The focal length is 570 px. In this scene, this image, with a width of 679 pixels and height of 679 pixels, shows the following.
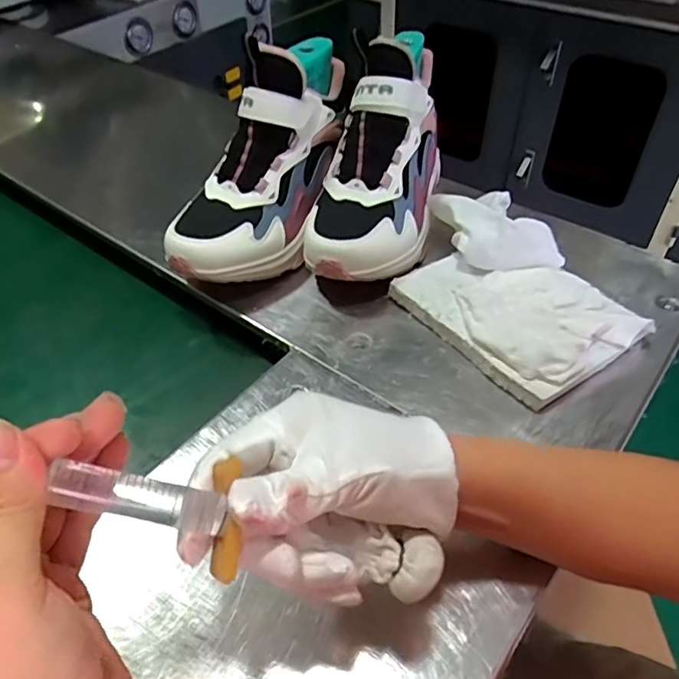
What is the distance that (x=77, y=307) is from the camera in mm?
532

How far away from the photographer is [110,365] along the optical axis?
1.611 feet

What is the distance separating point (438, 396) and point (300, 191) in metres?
0.225

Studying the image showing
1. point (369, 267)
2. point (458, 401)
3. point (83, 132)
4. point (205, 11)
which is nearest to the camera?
point (458, 401)

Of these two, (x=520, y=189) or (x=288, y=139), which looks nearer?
(x=288, y=139)

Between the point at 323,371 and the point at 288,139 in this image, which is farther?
the point at 288,139

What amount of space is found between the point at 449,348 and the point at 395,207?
0.132 meters

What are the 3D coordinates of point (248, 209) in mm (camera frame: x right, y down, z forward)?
(-77, -110, 486)

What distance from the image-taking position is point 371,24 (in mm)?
1730

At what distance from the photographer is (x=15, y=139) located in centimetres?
113.7

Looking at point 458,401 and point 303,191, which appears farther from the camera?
point 303,191

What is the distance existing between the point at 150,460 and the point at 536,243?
35.0 cm

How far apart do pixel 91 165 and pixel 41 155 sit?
3.97 inches

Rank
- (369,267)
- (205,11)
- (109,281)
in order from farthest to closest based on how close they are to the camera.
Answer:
(205,11)
(109,281)
(369,267)

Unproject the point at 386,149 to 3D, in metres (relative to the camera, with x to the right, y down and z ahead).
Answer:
(0.041, -0.164, 0.492)

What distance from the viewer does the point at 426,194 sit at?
525 mm

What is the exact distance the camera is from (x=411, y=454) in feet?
0.842

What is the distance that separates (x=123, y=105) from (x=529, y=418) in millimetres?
1150

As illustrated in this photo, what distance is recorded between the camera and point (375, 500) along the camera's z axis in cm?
24.4

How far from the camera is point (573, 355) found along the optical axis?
1.330 feet

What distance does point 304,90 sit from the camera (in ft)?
1.603

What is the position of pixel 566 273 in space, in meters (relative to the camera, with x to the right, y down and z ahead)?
(0.185, -0.054, 0.466)

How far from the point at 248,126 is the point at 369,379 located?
241 millimetres
